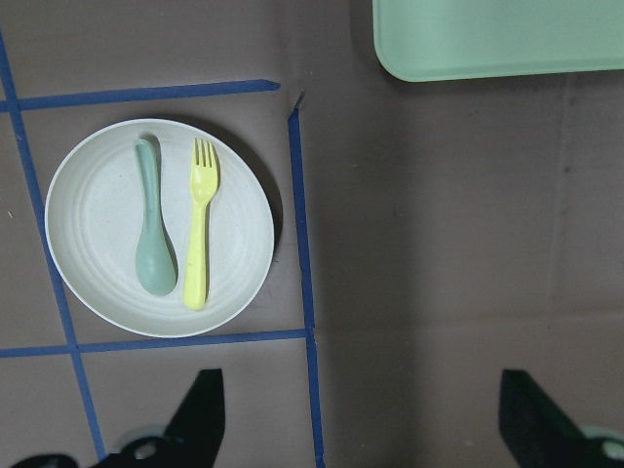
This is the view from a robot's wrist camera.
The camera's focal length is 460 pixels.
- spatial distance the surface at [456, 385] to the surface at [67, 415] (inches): 16.4
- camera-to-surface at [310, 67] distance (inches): 15.2
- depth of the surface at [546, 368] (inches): 18.8
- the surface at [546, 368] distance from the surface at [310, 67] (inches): 15.2
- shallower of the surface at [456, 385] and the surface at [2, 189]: surface at [2, 189]
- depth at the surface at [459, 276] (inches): 17.5
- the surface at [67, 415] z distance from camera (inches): 19.2
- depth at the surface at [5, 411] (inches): 19.1
